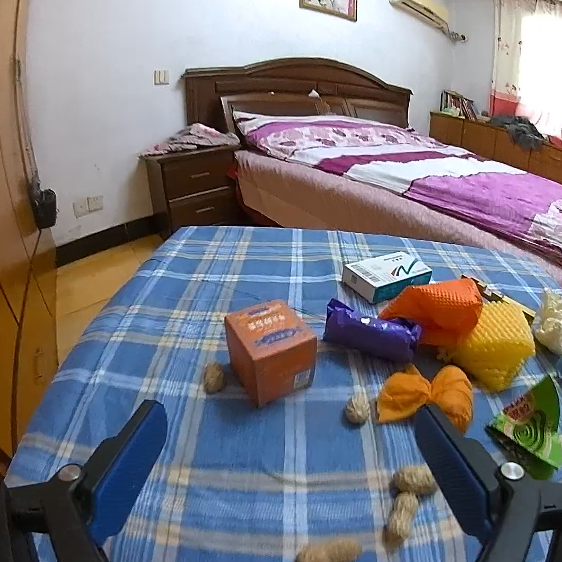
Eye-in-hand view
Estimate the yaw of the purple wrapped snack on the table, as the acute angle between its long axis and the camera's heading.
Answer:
69°
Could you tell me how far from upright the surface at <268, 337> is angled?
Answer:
89°
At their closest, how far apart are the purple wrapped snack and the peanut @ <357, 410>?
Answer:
3.9 cm
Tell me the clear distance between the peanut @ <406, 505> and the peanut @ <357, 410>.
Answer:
5.5 cm
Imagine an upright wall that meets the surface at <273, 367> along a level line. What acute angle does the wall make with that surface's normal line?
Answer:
87°
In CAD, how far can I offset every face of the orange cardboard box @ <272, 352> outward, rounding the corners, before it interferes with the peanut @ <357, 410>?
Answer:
2.9 cm
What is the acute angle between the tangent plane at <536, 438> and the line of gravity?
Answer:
70°
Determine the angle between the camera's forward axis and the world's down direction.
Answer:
59°
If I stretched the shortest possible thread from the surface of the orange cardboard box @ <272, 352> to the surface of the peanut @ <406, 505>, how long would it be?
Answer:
9.5 cm
